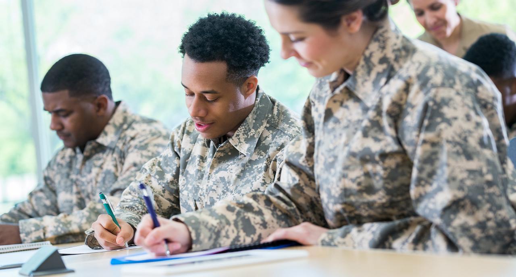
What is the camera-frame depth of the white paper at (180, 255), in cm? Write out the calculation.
Edges: (124, 258), (225, 249)
Physical span across the line of sight ≈ 15.2 cm
Span in the image = √((225 - 124)² + (258 - 249)²) = 101 px
Focal length ≈ 1330 px
Depth = focal length · physical span / span in the image = 1330 · 15.2 / 101 = 200.2 cm
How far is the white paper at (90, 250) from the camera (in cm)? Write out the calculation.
Edges: (58, 251), (137, 246)
Physical span across the line of sight ≈ 13.9 cm
Span in the image = √((137 - 58)² + (251 - 246)²) = 79 px
Depth = focal length · physical span / span in the image = 1330 · 13.9 / 79 = 234.0 cm
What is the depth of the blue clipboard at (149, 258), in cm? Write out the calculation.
Edges: (110, 260), (299, 243)
Physical span across the line of sight ≈ 28.7 cm
Span in the image = √((299 - 110)² + (260 - 243)²) = 190 px
Depth = focal length · physical span / span in the image = 1330 · 28.7 / 190 = 200.9 cm
